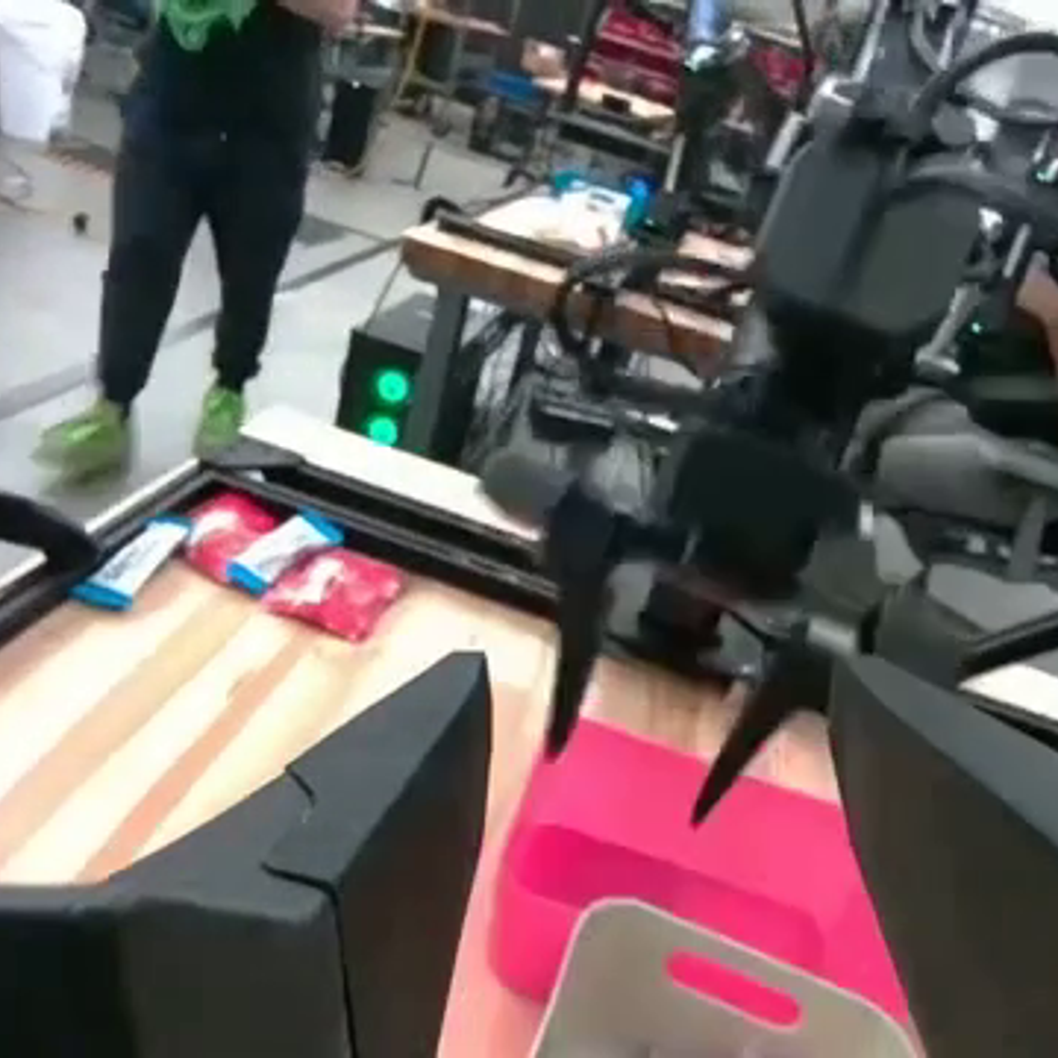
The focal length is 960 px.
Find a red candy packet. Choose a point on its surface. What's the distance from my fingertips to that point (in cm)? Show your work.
Where the fingertips would meet: at (673, 703), depth ~ 11.0 cm
Red candy packet: at (339, 586), depth ~ 65.1 cm
Forward = object depth - fingertip depth = 65.1 - 11.0 = 54.1 cm
Right of the fingertips ~ -17.8 cm
Down from the fingertips ~ 1.5 cm
Distance = sqrt(forward**2 + right**2 + down**2) = sqrt(54.1**2 + (-17.8)**2 + 1.5**2) = 57.0 cm
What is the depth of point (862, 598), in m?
0.321
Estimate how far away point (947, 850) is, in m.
0.079
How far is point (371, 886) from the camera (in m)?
0.063
